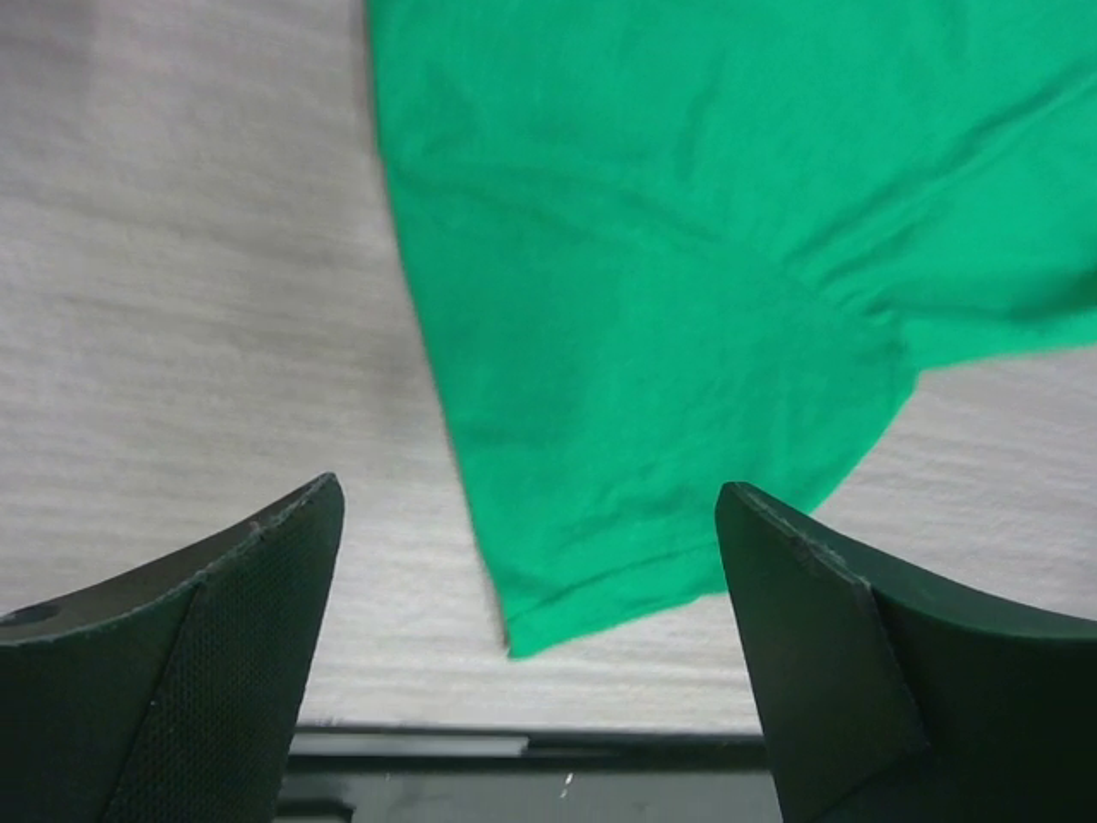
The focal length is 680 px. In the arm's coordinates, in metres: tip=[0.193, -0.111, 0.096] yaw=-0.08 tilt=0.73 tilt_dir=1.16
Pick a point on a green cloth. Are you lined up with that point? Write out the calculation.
Green cloth: pixel (698, 227)
Where the gripper would land if lowered vertically: (466, 422)
Offset right in the picture ≈ 0.082 m
Offset up in the picture ≈ 0.067 m
Picture right, in the arm's axes = (cos(yaw), sin(yaw)) = (cos(-0.08), sin(-0.08)) = (0.997, -0.080)
Picture up, in the arm's axes = (-sin(yaw), cos(yaw)) = (0.080, 0.997)
Move = offset right × picture right + offset up × picture up = 0.082 × (0.997, -0.080) + 0.067 × (0.080, 0.997) = (0.087, 0.060) m
New position = tip + move = (0.193, -0.111) + (0.087, 0.060) = (0.280, -0.051) m
Distance to move = √(0.087² + 0.060²) = 0.106 m
Lined up (within 0.02 m)? 0.106 ≥ 0.02, so no
